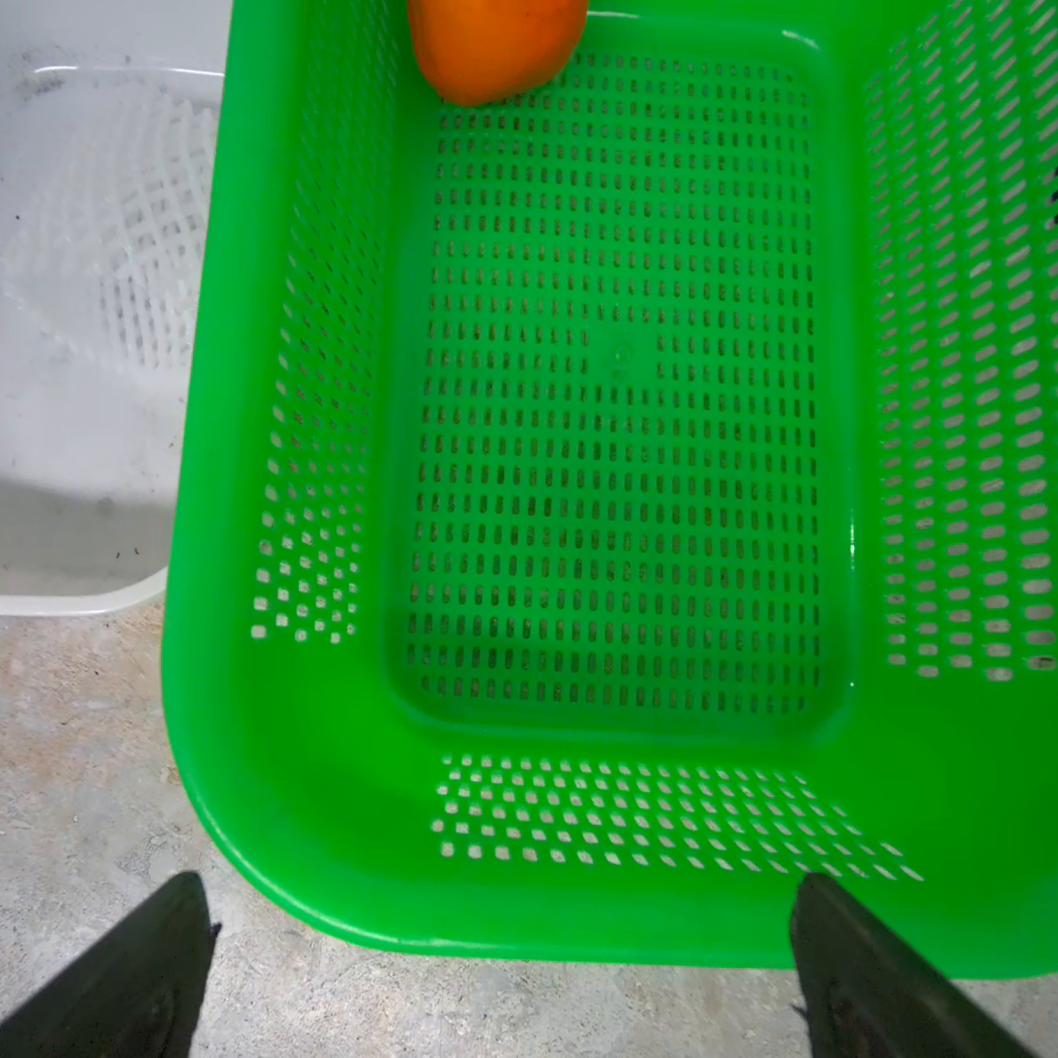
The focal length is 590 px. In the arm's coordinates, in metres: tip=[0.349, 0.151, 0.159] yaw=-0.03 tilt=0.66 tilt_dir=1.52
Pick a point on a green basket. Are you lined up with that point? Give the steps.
Green basket: pixel (696, 556)
Where the gripper would land if lowered straight down: (489, 799)
Error right in the picture ≈ 0.085 m
Error up in the picture ≈ 0.082 m
Picture right, in the arm's axes = (cos(yaw), sin(yaw)) = (cos(-0.03), sin(-0.03)) = (1.000, -0.030)
Picture up, in the arm's axes = (-sin(yaw), cos(yaw)) = (0.030, 1.000)
Move = error right × picture right + error up × picture up = 0.085 × (1.000, -0.030) + 0.082 × (0.030, 1.000) = (0.087, 0.079) m
Target = tip + move = (0.349, 0.151) + (0.087, 0.079) = (0.436, 0.230) m
Length of the move = √(0.087² + 0.079²) = 0.118 m
Lined up (within 0.02 m)? 0.118 ≥ 0.02, so no
